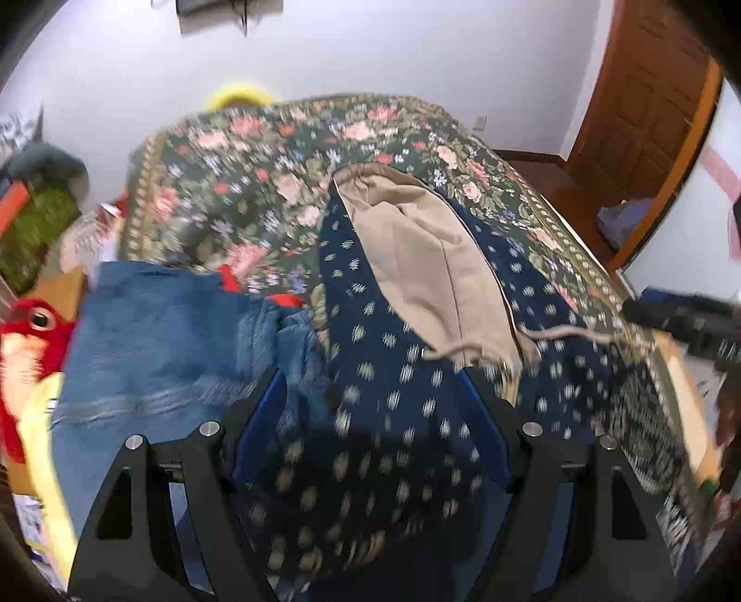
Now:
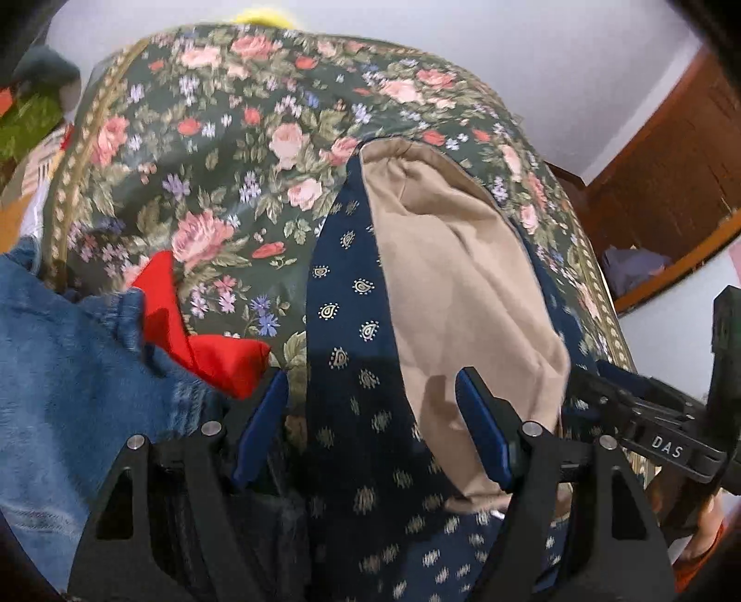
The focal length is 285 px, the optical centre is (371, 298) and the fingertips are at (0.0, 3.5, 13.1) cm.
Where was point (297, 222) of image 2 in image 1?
[307, 234]
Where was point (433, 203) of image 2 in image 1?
[388, 197]
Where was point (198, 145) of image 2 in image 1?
[232, 199]
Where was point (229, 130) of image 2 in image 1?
[249, 186]
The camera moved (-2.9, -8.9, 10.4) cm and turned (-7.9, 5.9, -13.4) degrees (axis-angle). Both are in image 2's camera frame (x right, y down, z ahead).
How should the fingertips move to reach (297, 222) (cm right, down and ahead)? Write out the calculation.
Match in image 1: (307, 234)
Lens distortion: small
With the camera's turn undone = (307, 234) rotated by (7.9, -5.9, 13.4) degrees = (295, 171)
Parallax in y = 171 - 222 = -51 px
Pixels from centre = 171 - 298 = -127 px
Depth = (focal length × move down - pixels from centre × move ahead) / parallax = (285 × (-8.9) - (-127) × 10.4) / (-51) = (-2536.5 - (-1320.8)) / (-51) = -1215.7 / (-51) = 23.8 cm
Right of the camera ≈ -6.5 cm
Down from the camera ≈ -6.7 cm
From the fingertips = (right, down, depth) - fingertips = (-6.5, -6.7, 23.8) - (0.0, 3.5, 13.1) = (-6.5, -10.2, 10.7) cm
Between the fingers? no
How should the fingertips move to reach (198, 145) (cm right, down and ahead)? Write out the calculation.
Match in image 1: (232, 199)
Lens distortion: too large to triangulate
Estimated depth ≈ 19.4 cm
Right of the camera ≈ -15.6 cm
Down from the camera ≈ -13.8 cm
From the fingertips = (right, down, depth) - fingertips = (-15.6, -13.8, 19.4) - (0.0, 3.5, 13.1) = (-15.6, -17.3, 6.3) cm
Between the fingers? no
